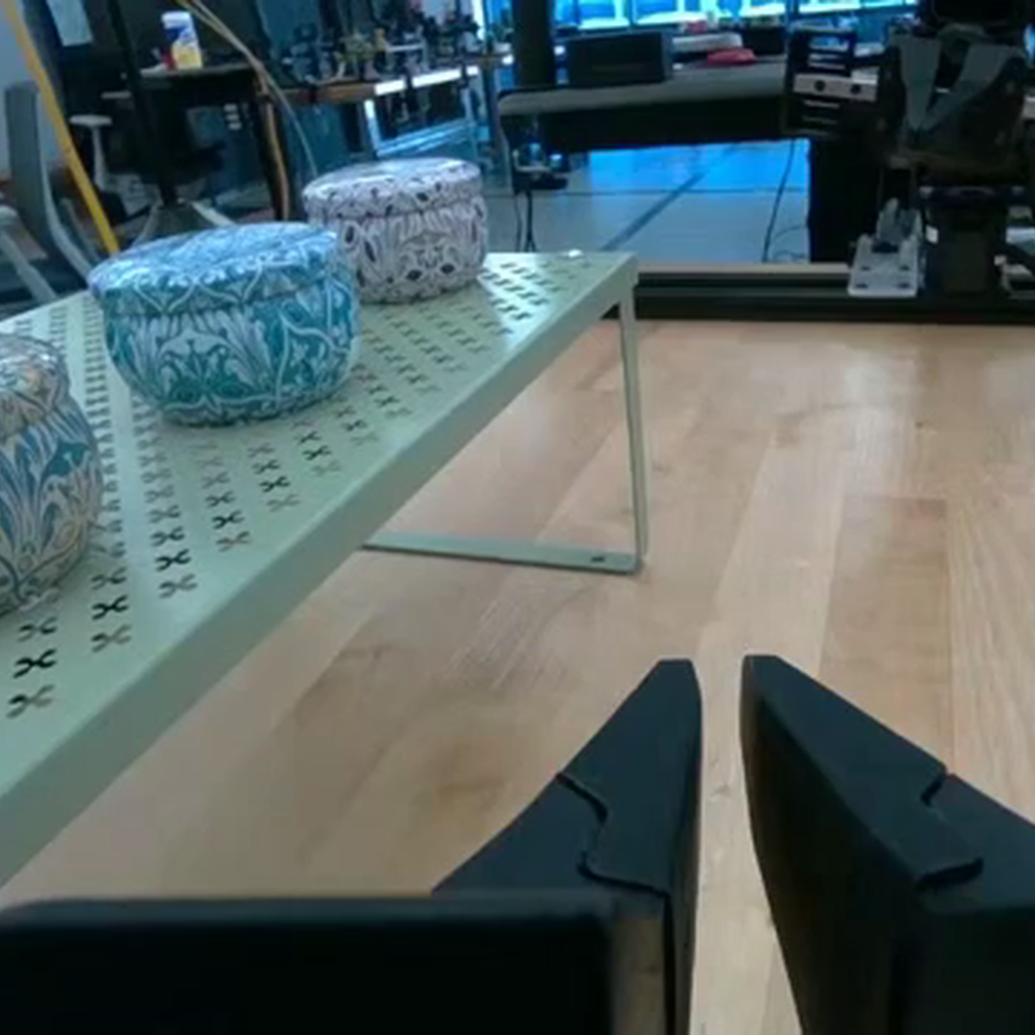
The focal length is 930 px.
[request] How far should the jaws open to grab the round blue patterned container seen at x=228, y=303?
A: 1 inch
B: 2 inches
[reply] B
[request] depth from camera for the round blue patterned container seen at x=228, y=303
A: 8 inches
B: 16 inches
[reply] A
